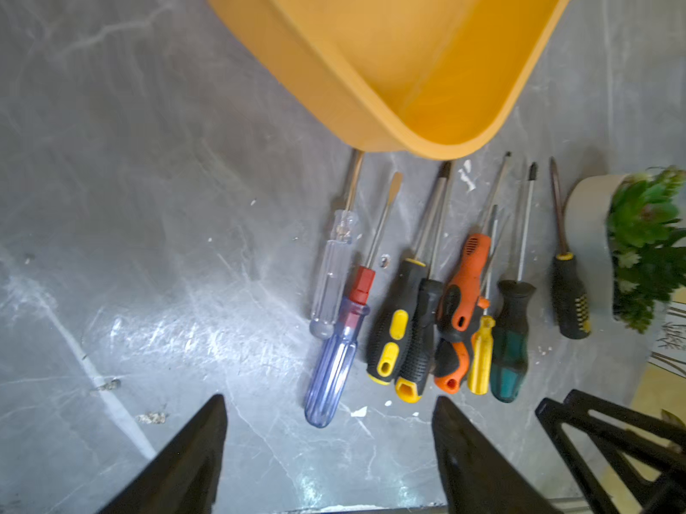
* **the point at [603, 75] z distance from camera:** 0.313 m.
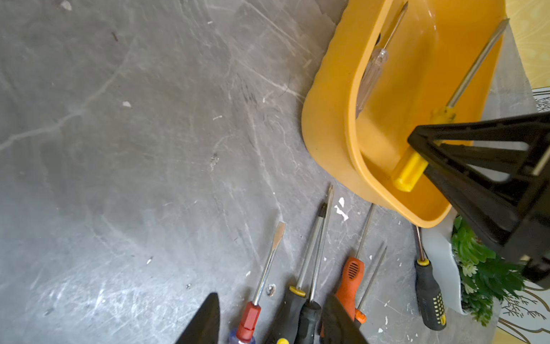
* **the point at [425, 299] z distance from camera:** 0.323 m.
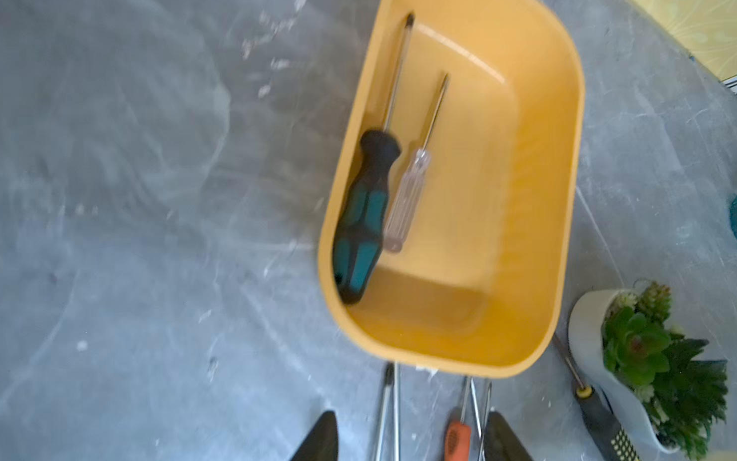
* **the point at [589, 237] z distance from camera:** 0.323 m.
